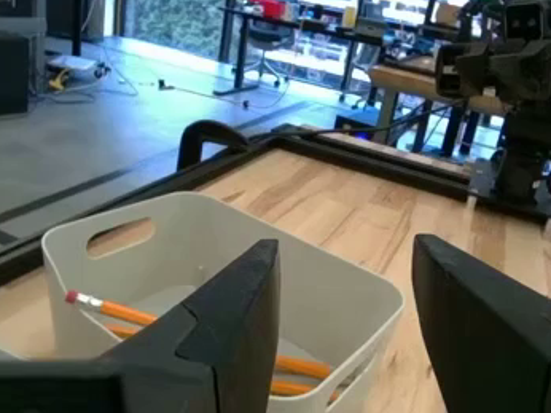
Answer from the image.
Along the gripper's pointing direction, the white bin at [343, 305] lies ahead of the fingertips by 19.8 cm.
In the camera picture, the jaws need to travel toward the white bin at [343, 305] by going down.
